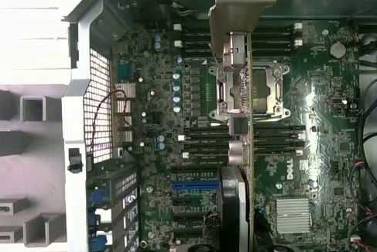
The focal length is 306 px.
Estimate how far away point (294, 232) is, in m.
0.39
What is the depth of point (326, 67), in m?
0.39
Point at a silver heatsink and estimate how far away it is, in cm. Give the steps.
Location: (291, 215)
Endpoints: (293, 198), (293, 233)
Size in the image = 233 - 198 = 35 px
Actual size ≈ 4.6 cm
Distance from the camera = focal length · actual size / size in the image = 306 · 4.6 / 35 = 40.2 cm
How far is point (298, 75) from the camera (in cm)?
38.8
